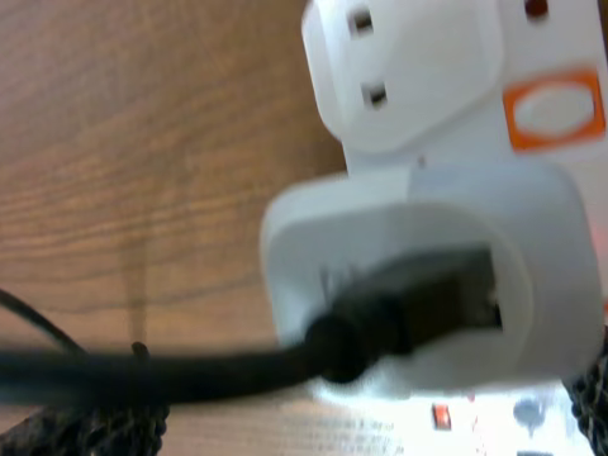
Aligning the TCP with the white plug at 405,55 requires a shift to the right.
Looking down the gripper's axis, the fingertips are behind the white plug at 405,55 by 0.038 m.
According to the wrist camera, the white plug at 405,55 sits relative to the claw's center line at 0.068 m up.
